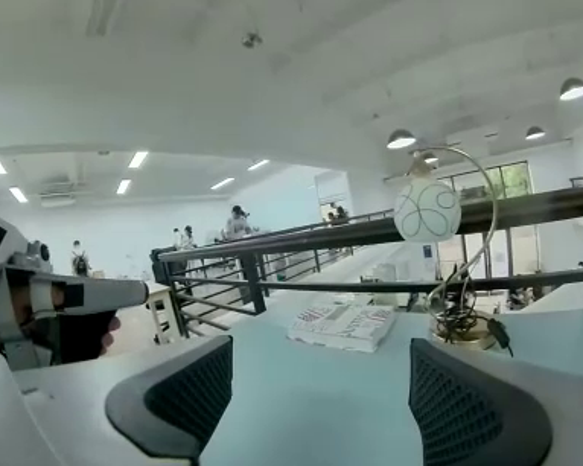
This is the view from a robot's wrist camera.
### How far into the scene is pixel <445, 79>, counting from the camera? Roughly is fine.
295 cm

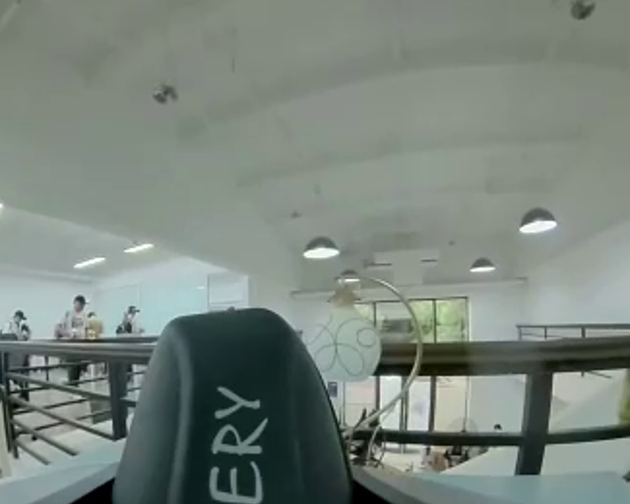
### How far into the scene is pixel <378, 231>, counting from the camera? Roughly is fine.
562 cm

